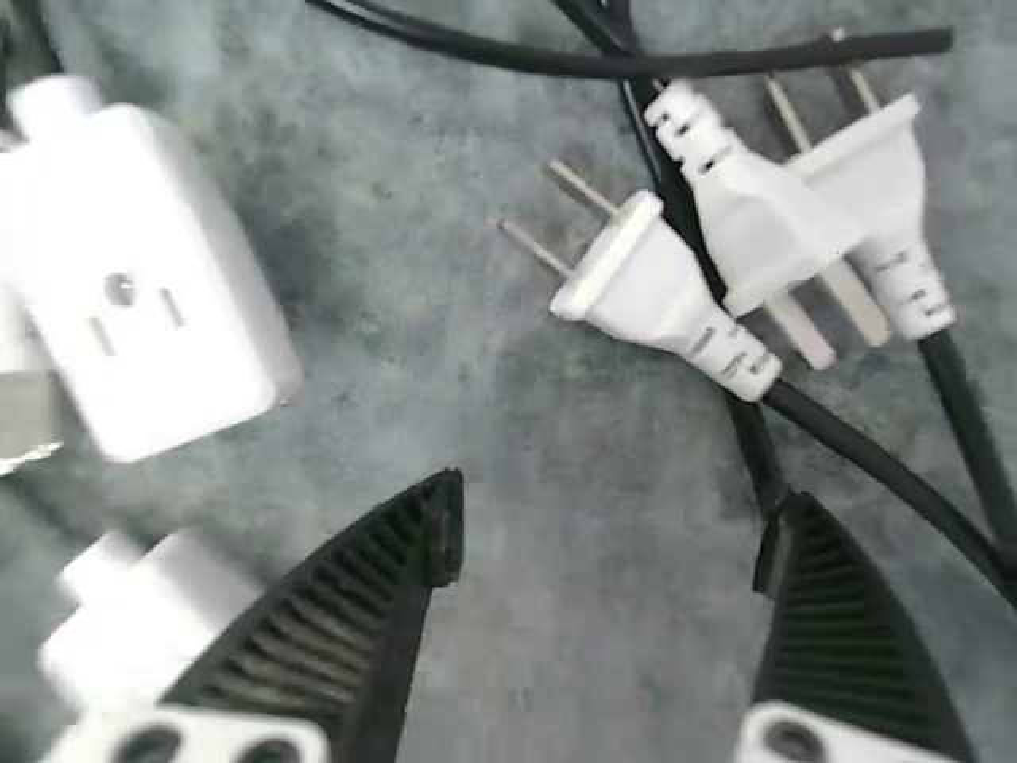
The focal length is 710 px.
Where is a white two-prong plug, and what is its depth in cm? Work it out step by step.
Location: (638, 285)
Endpoints: (621, 339), (671, 229)
Size in pixels = √((671 − 621)² + (339 − 229)²) = 121 px
Real size ≈ 2.0 cm
Distance = focal length × real size ÷ size in pixels = 710 × 2.0 ÷ 121 = 11.7 cm
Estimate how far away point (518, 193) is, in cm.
12.4
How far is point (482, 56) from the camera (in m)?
0.116
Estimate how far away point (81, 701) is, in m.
0.124
